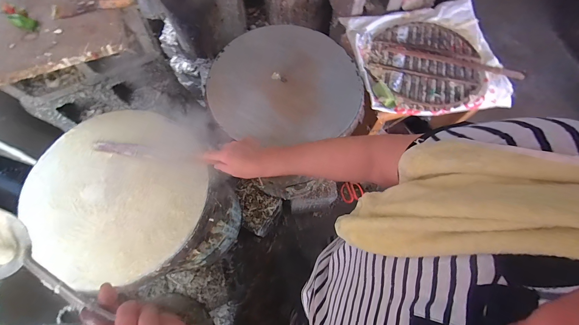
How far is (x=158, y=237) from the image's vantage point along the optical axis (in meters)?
0.499

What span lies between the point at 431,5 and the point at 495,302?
3.986 feet

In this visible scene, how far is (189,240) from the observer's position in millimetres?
504

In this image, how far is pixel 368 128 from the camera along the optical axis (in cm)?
88.9

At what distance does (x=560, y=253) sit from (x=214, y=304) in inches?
38.26

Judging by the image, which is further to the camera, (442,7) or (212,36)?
(212,36)

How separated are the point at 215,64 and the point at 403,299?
2.040ft

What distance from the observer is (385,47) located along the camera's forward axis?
0.894m

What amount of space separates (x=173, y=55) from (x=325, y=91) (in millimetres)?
1184

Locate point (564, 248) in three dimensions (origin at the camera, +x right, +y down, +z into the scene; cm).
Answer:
(15.6, 4.9, 14.3)

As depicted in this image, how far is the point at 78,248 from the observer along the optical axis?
0.485 meters

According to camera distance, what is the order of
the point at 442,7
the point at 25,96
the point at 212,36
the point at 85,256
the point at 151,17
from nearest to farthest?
the point at 85,256 < the point at 25,96 < the point at 442,7 < the point at 212,36 < the point at 151,17

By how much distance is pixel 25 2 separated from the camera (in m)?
0.560

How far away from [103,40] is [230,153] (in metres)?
0.355

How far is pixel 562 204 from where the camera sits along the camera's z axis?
5.80 inches

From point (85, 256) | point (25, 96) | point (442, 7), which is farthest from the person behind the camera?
point (442, 7)

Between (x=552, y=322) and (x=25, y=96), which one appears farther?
(x=25, y=96)

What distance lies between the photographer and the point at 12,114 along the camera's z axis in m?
0.729

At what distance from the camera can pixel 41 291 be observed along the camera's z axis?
0.558m

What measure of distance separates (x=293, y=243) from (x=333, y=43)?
99.4 cm

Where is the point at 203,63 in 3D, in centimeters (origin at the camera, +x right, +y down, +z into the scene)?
(-43.4, -50.1, 128.1)

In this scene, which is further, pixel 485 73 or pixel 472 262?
pixel 485 73

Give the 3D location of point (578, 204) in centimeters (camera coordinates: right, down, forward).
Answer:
(16.3, 2.4, 14.2)
